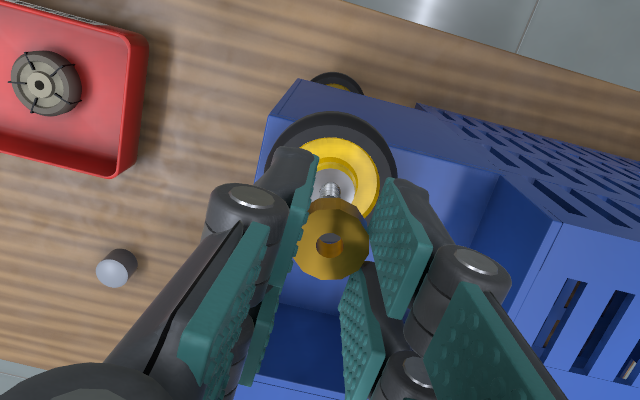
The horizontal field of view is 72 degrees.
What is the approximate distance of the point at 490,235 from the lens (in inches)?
7.89

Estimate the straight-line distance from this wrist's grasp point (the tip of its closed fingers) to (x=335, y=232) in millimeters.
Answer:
11

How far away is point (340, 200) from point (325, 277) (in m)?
0.03

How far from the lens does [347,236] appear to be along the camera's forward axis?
0.14 m

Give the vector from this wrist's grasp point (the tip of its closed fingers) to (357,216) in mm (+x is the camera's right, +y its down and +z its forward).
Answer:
(9, -13, 7)

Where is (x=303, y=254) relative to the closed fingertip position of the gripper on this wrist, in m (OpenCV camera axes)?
(-0.008, -0.001, 0.011)

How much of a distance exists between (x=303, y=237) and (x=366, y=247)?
0.02m

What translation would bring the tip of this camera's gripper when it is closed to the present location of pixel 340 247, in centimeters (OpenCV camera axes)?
(0.4, -0.3, 1.4)

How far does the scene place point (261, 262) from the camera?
8.6 centimetres

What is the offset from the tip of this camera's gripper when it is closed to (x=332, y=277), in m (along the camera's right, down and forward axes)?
(0.001, 0.007, 0.013)

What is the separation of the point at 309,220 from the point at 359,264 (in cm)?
2.2

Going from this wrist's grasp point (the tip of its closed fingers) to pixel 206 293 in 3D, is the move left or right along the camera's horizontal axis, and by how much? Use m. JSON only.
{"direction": "left", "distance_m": 0.017}

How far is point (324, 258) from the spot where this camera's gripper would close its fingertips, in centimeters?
1.1

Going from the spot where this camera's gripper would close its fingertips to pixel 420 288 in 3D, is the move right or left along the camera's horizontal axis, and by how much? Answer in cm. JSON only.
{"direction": "right", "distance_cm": 1.9}

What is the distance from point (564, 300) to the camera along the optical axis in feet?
1.59

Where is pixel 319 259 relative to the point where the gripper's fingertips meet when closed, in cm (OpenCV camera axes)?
(-0.3, 0.1, 1.1)

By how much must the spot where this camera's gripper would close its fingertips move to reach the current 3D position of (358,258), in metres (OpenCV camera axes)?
(0.009, 0.000, 0.011)

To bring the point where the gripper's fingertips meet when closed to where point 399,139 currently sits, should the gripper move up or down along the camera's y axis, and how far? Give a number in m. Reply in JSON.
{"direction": "up", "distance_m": 0.049}

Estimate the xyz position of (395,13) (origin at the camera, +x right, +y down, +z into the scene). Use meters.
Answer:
(0.170, -0.421, 0.997)

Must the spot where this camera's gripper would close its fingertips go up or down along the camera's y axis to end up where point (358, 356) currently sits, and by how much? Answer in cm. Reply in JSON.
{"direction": "down", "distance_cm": 2.2}
